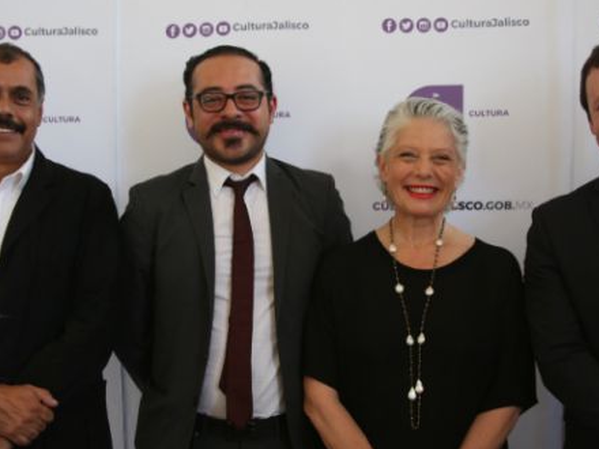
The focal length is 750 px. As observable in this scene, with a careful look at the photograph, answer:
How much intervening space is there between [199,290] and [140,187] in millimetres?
436

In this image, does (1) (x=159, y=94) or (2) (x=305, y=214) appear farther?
(1) (x=159, y=94)

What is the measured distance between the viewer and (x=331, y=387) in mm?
2089

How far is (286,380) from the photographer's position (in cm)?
224

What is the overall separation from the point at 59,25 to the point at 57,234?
121 centimetres

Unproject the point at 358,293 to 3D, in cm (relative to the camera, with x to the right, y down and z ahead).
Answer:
(17, 19, 210)

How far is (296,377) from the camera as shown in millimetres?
2246

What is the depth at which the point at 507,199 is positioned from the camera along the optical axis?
2886mm

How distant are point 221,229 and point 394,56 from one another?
41.7 inches

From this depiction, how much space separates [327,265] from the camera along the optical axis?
219cm

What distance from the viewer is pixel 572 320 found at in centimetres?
199

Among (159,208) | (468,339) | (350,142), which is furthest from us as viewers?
(350,142)

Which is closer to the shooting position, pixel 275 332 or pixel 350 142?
pixel 275 332

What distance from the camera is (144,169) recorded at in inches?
121

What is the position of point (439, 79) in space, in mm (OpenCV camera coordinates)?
(541, -561, 2915)

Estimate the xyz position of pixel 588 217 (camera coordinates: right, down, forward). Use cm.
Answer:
(80, -2, 205)

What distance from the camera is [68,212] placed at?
230 cm

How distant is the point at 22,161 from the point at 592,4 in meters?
2.12

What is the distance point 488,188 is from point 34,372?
5.72 feet

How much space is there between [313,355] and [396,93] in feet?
4.09

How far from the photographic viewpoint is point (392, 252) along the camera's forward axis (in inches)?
84.6

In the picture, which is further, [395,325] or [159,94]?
[159,94]

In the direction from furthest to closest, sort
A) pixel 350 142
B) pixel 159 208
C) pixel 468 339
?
pixel 350 142 > pixel 159 208 > pixel 468 339
